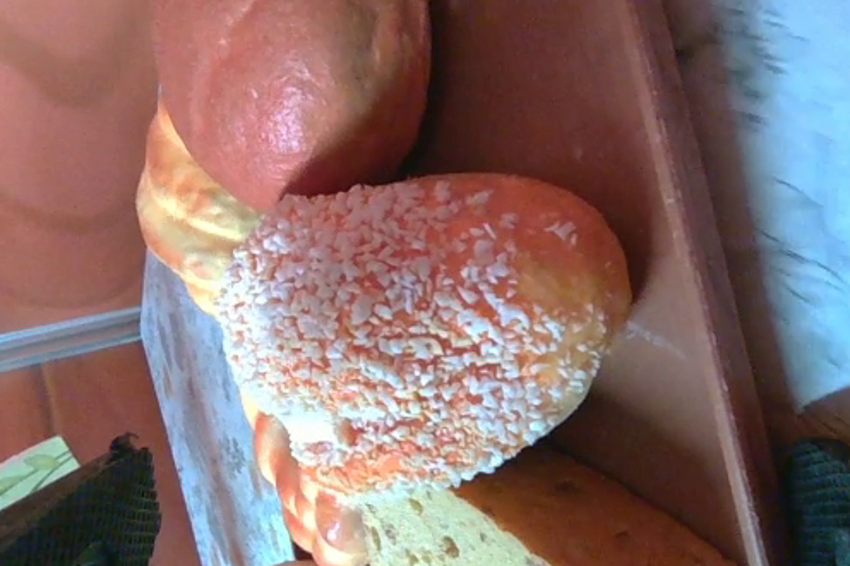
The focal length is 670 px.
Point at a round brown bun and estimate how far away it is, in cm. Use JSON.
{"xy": [292, 33], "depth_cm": 12.4}
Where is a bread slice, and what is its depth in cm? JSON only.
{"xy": [540, 561], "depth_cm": 10.3}
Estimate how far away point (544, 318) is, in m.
0.10
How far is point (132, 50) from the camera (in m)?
0.48
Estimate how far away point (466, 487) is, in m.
0.12
